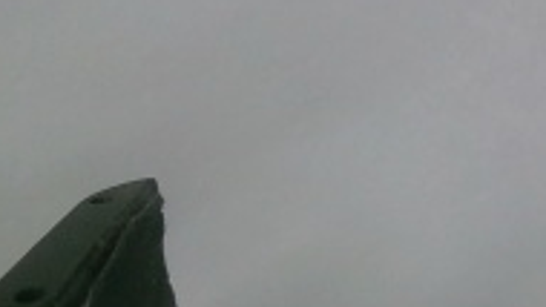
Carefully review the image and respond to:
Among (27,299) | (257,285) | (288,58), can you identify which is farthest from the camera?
(288,58)

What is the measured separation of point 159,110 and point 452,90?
0.322ft

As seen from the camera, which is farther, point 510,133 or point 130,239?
point 510,133

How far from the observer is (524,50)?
22.1 cm

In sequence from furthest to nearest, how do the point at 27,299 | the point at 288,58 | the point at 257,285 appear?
1. the point at 288,58
2. the point at 257,285
3. the point at 27,299

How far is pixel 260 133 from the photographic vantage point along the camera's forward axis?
19.5 cm

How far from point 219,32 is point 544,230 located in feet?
0.41

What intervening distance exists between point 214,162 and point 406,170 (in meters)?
0.06

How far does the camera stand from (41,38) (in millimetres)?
191

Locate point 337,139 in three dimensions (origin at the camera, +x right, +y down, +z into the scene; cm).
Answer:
(2.1, -0.4, 20.0)

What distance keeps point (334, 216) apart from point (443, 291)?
0.04m

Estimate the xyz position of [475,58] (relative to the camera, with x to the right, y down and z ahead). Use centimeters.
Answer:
(7.1, -3.3, 21.6)

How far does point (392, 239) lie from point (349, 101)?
4.7cm

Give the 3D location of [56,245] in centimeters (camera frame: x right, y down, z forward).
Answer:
(-2.7, 1.2, 8.1)

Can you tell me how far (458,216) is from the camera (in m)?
0.20

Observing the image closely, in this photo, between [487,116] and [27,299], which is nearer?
[27,299]

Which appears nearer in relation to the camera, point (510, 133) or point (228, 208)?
point (228, 208)

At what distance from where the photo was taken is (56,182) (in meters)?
0.18

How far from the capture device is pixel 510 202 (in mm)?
205

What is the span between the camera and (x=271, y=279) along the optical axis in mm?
185

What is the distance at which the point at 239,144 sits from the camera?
0.635ft

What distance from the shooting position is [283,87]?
20.1 centimetres

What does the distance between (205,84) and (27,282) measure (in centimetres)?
13.0
